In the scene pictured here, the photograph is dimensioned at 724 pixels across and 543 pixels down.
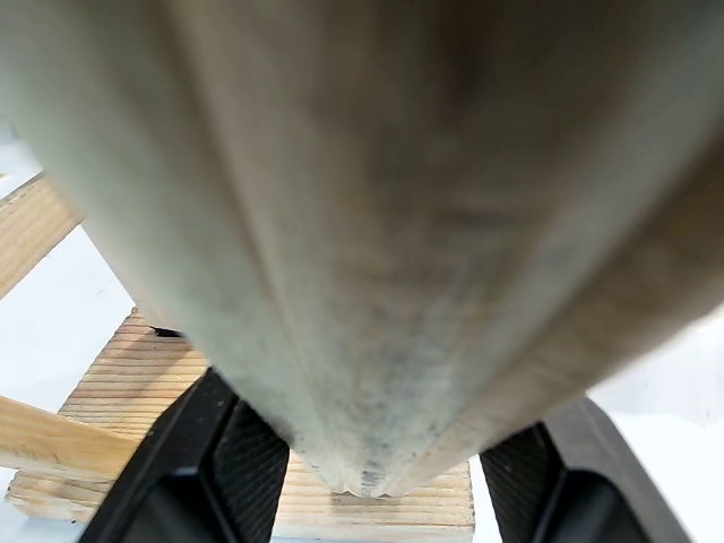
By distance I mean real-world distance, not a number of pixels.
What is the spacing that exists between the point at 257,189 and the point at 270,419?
0.05 m

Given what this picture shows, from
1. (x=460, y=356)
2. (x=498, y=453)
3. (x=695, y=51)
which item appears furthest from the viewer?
(x=498, y=453)

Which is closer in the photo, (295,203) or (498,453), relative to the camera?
(295,203)

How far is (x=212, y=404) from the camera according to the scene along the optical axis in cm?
6.1

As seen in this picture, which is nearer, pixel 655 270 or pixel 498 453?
pixel 655 270

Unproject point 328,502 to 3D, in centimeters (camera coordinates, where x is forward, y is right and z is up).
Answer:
(13.5, -1.7, -8.3)

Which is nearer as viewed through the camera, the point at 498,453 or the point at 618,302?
the point at 618,302

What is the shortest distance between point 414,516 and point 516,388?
0.341ft

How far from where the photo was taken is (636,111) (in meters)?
0.03

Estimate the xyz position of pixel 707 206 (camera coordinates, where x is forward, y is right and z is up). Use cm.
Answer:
(3.6, 3.6, 0.9)

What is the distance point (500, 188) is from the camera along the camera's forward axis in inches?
1.37

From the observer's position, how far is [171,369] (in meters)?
0.19

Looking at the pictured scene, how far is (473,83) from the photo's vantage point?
3.1 centimetres

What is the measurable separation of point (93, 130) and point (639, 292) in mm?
63

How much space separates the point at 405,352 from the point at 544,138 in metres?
0.03

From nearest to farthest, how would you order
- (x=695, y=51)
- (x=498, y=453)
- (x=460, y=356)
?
(x=695, y=51)
(x=460, y=356)
(x=498, y=453)

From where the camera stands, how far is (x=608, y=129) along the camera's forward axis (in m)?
0.03

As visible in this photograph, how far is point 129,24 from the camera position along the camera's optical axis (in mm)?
28

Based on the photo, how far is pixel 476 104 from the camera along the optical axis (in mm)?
31

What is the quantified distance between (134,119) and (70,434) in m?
0.14

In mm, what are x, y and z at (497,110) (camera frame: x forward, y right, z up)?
(31, 12, 17)

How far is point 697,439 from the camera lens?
0.671ft
